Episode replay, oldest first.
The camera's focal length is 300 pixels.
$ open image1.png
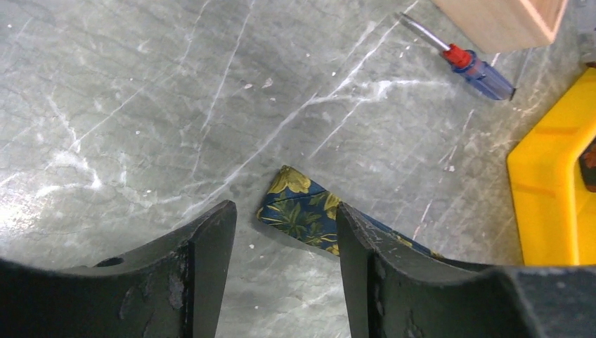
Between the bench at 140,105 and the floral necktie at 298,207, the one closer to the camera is the bench.
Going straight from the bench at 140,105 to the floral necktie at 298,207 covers 103 mm.
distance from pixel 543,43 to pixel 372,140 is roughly 164 mm
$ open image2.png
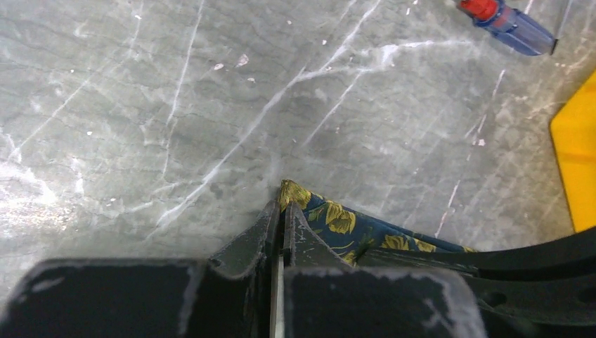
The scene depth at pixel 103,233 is 138 mm.
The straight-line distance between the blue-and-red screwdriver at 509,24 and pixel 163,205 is 260 mm.
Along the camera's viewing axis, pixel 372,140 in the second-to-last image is 233 mm out.
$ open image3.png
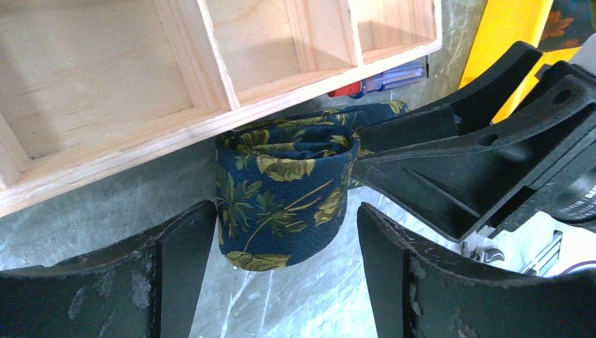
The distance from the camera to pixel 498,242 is 474 mm.
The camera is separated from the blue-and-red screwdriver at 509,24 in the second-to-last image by 216 mm.
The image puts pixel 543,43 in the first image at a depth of 244 mm.
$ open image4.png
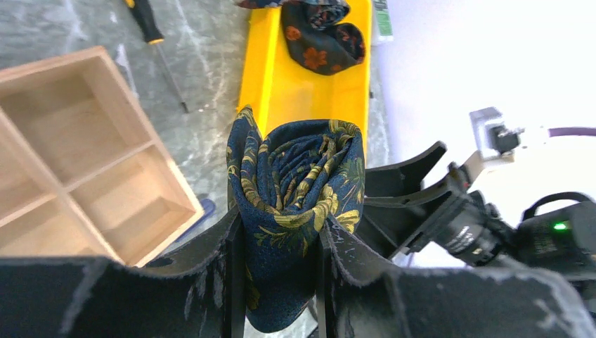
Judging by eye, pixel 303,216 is 112 mm from the camera.
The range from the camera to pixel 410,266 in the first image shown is 72 mm.
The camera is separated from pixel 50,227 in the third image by 136 mm.
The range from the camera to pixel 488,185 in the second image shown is 261 mm.
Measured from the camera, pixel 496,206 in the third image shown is 161 mm away.
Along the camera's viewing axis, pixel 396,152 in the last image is 821 mm out.
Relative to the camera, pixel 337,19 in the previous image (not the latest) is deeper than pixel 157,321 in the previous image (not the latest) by 68 mm.
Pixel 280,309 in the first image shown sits 215 mm from the camera.
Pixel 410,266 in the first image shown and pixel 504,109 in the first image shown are 330 mm apart.
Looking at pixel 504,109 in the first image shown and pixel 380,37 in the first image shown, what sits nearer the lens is pixel 380,37 in the first image shown.
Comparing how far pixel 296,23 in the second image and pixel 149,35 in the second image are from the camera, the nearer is pixel 149,35 in the second image.
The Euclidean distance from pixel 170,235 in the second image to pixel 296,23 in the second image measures 128 mm.
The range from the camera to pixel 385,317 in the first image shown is 68 mm.
